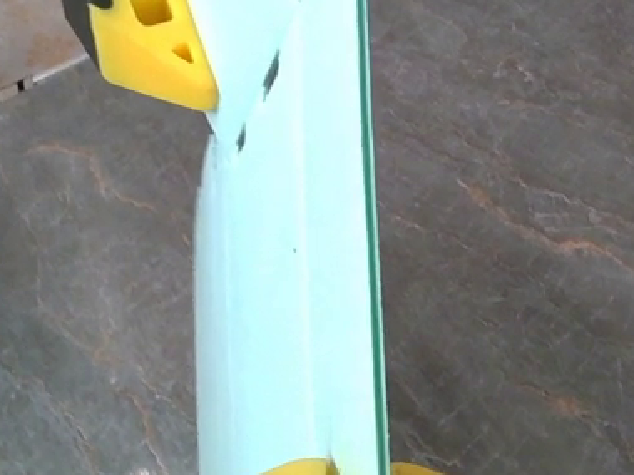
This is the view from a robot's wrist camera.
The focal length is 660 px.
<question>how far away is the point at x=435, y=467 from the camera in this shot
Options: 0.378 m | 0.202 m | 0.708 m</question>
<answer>0.378 m</answer>
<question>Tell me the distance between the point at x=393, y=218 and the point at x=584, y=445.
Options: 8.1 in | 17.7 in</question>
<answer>8.1 in</answer>
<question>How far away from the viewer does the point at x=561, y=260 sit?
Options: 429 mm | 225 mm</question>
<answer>429 mm</answer>
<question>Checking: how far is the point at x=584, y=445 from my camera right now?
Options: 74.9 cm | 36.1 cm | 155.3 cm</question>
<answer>36.1 cm</answer>
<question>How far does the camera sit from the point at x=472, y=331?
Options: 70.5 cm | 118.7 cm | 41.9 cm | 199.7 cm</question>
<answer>41.9 cm</answer>
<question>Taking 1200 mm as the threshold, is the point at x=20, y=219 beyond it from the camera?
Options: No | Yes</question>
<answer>No</answer>
